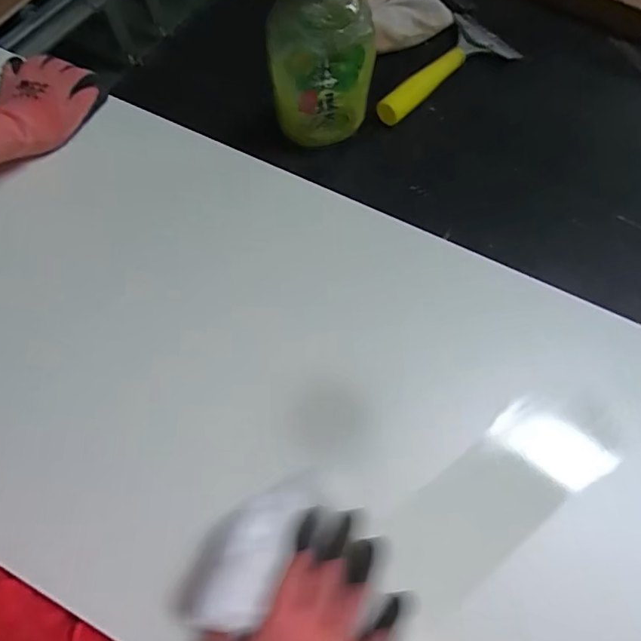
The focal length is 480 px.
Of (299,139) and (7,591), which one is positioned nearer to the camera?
(7,591)

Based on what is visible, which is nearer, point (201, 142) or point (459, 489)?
point (459, 489)

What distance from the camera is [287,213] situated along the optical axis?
1.672ft

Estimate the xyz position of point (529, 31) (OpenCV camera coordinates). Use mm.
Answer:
(286, -397, 634)

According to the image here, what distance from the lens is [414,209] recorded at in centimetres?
50.3

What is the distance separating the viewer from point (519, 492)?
365 mm

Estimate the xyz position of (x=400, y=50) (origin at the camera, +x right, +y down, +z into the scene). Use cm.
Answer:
(10.1, -34.0, 59.1)

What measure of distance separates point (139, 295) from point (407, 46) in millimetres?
455

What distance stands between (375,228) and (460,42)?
0.30 metres

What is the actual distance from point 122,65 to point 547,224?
1516 mm

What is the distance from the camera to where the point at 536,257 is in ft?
1.58

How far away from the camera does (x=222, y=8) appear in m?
0.69

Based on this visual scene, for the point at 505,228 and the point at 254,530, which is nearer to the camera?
the point at 254,530

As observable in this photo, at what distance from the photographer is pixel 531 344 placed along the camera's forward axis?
0.43 meters

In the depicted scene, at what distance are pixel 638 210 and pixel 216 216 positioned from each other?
45.9 cm

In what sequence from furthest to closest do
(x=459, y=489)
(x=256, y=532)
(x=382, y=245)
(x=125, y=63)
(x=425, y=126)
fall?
(x=125, y=63) > (x=425, y=126) > (x=382, y=245) > (x=459, y=489) > (x=256, y=532)

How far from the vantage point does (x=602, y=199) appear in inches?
19.55

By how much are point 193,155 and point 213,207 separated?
0.06m

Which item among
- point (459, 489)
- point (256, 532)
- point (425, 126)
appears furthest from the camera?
point (425, 126)

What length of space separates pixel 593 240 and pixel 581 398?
17.4 centimetres

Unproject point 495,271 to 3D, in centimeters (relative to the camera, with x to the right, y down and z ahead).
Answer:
(16.7, -4.7, 44.6)

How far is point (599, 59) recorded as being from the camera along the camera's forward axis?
0.56 m

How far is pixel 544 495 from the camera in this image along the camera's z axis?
36.2 centimetres
